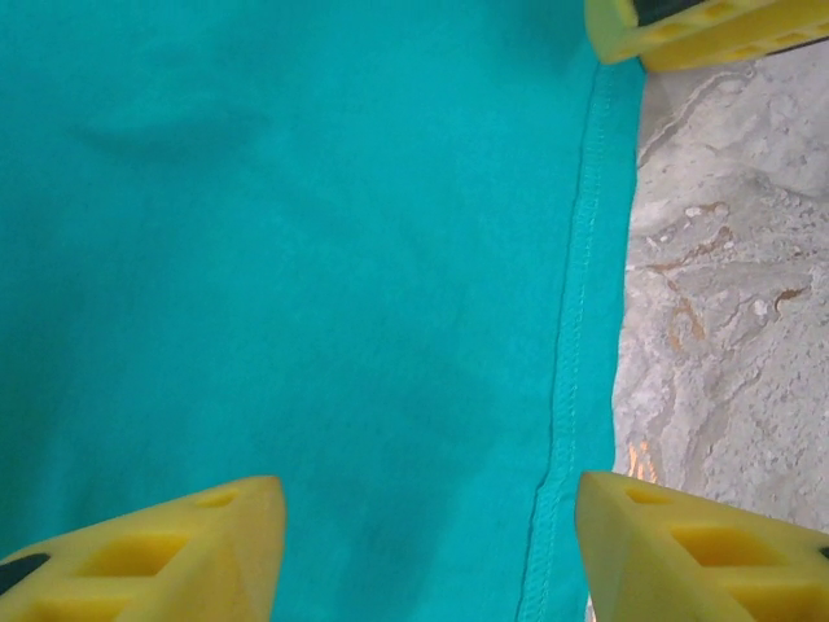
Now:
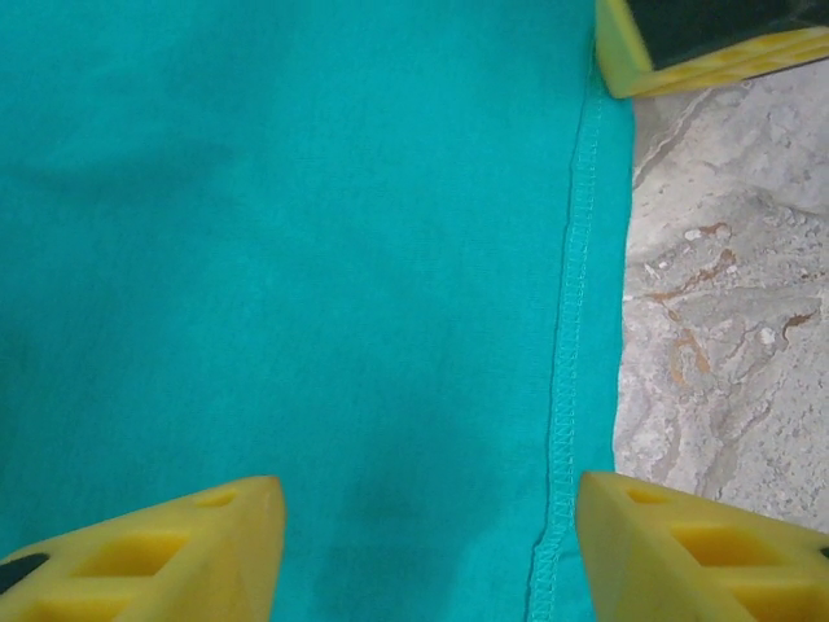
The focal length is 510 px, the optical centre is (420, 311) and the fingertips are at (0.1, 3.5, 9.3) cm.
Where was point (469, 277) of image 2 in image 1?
[484, 243]
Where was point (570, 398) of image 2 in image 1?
[574, 357]
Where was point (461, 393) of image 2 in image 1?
[474, 348]
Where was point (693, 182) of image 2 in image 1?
[695, 163]
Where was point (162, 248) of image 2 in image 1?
[208, 205]
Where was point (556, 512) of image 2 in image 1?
[558, 457]
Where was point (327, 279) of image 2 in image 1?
[354, 239]
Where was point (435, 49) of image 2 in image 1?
[459, 32]
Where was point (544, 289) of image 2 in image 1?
[553, 256]
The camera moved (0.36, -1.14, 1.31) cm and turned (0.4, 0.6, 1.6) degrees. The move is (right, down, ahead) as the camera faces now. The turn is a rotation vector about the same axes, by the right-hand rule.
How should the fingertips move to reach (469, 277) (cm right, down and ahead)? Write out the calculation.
Same point in image 1: (484, 243)
Lens distortion: small
With the camera's turn undone = (484, 243) rotated by (-0.4, -0.6, -1.6) degrees = (477, 245)
Shift in y = 245 - 277 = -32 px
Pixels from centre = 245 - 311 = -66 px
Depth = (focal length * move down - pixels from centre * move ahead) / shift = (510 * (-1.14) - (-66) * 1.31) / (-32) = (-581.4 - (-86.46)) / (-32) = -494.94 / (-32) = 15.5 cm
Right of the camera = (x - centre x) * depth / focal length = (469 - 420) * 15.5 / 510 = 1.5 cm
Down from the camera = (y - centre y) * depth / focal length = (277 - 311) * 15.5 / 510 = -1.0 cm
From the fingertips = (right, down, depth) - fingertips = (1.5, -1.0, 15.5) - (0.1, 3.5, 9.3) = (1.4, -4.5, 6.2) cm
Between the fingers? no
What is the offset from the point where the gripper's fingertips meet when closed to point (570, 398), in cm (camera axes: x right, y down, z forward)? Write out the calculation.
Same point in image 1: (574, 357)
Lens distortion: small
With the camera's turn undone = (574, 357) rotated by (-0.4, -0.6, -1.6) degrees = (570, 356)
Shift in y = 356 - 398 = -42 px
Pixels from centre = 356 - 311 = 45 px
Depth = (focal length * move down - pixels from centre * move ahead) / shift = (510 * (-1.14) - 45 * 1.31) / (-42) = (-581.4 - 58.95) / (-42) = -640.35 / (-42) = 15.2 cm
Right of the camera = (x - centre x) * depth / focal length = (570 - 420) * 15.2 / 510 = 4.5 cm
Down from the camera = (y - centre y) * depth / focal length = (398 - 311) * 15.2 / 510 = 2.6 cm
From the fingertips = (right, down, depth) - fingertips = (4.5, 2.6, 15.2) - (0.1, 3.5, 9.3) = (4.4, -0.9, 5.9) cm
Between the fingers? no
